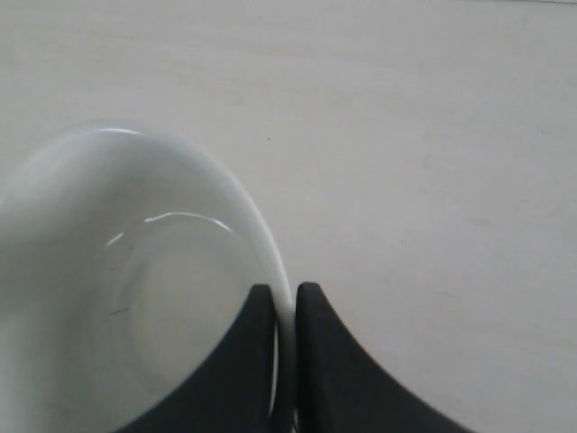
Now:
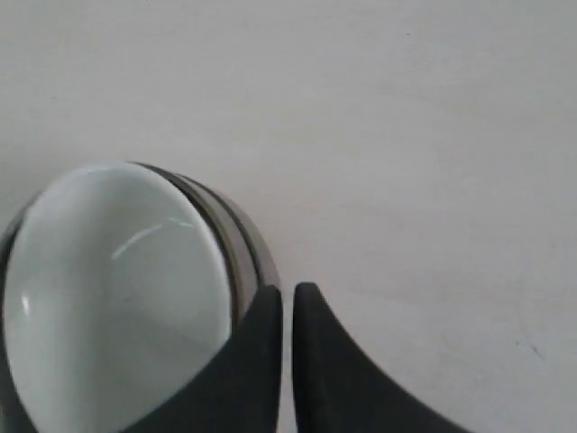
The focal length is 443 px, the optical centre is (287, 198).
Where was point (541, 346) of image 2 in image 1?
out of view
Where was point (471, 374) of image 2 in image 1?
out of view
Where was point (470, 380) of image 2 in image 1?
out of view
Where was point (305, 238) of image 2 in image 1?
hidden
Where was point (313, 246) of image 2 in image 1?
hidden
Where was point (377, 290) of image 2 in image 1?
out of view
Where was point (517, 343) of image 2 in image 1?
out of view
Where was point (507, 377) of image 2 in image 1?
out of view
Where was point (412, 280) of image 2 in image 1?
out of view
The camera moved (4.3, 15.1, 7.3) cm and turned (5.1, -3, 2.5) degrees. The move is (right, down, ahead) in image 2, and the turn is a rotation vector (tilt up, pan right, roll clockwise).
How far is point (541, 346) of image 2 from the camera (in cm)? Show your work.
In image 1: out of view, so can't triangulate
Depth ≈ 19.4 cm
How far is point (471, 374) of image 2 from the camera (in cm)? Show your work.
In image 1: out of view, so can't triangulate
Depth ≈ 20.1 cm
